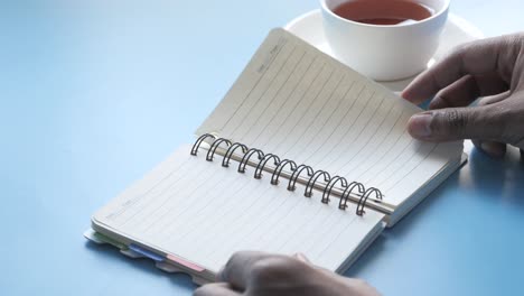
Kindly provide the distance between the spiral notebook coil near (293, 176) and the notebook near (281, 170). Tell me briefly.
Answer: Close to 0.4 inches.
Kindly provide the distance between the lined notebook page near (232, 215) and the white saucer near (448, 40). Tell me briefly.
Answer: Close to 10.4 inches.
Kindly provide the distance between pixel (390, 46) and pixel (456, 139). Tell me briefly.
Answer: Close to 3.8 inches.
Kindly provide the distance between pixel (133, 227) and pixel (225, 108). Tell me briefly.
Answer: Close to 5.2 inches.
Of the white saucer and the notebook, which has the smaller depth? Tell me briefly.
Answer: Closer: the notebook
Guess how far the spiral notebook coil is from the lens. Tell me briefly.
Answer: Looks like 34.1 inches.
